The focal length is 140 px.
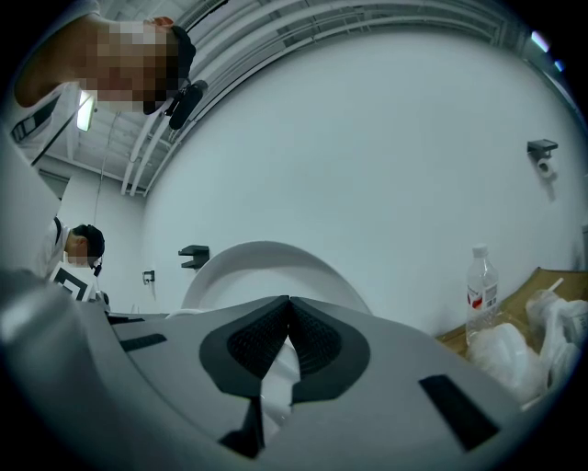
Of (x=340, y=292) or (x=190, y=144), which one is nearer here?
(x=340, y=292)

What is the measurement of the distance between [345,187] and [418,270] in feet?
0.983

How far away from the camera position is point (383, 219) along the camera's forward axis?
326 mm

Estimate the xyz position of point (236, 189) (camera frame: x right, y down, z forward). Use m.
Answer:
(-0.255, -0.193, 0.601)

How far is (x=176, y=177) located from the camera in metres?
1.074

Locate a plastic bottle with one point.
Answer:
(480, 290)

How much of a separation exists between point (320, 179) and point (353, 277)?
308mm

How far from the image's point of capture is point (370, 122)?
1.237ft

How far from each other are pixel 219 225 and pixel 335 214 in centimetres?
52.4

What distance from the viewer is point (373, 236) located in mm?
332

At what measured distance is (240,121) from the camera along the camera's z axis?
73.6cm

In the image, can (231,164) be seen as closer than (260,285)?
No

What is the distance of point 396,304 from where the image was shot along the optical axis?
0.893 feet

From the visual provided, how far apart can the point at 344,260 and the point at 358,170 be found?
0.883 ft

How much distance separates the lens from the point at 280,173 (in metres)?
0.502

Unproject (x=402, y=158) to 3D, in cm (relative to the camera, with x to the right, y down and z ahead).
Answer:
(32.9, -21.4, 31.9)

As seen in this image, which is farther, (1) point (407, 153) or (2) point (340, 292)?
(1) point (407, 153)

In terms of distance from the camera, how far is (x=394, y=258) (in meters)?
0.298
